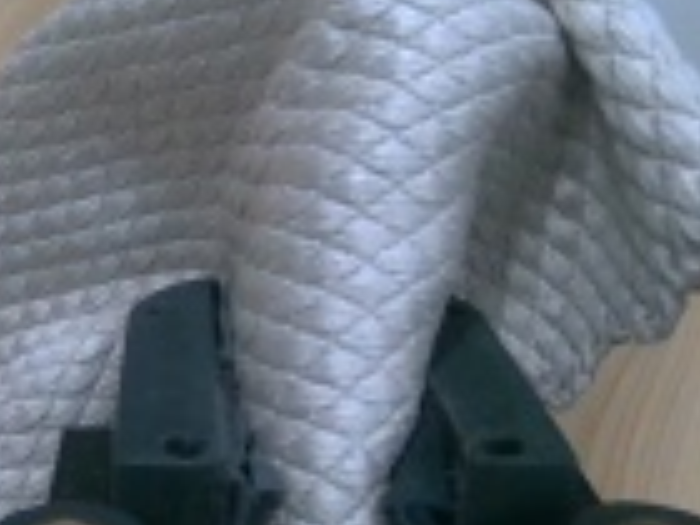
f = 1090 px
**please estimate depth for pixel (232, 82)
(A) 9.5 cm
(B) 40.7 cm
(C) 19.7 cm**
(A)

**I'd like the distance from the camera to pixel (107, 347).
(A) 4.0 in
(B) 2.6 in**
(A)

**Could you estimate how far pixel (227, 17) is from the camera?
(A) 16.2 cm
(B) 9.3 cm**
(B)

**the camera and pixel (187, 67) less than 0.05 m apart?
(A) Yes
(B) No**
(B)

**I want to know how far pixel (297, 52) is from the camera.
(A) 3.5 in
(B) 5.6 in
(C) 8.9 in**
(A)

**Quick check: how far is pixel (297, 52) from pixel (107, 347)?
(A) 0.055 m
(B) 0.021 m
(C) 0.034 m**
(C)

